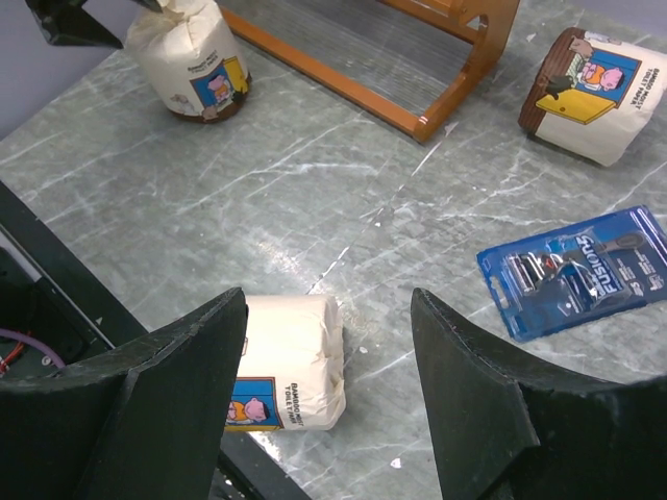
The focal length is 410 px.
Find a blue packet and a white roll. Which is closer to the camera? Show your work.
Blue packet: at (557, 280), depth ~ 41.5 cm
White roll: at (288, 388), depth ~ 31.1 cm
Depths: 31.1 < 41.5
Closer: white roll
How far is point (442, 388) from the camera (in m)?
0.10
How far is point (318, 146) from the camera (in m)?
0.52
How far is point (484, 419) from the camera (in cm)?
7.1
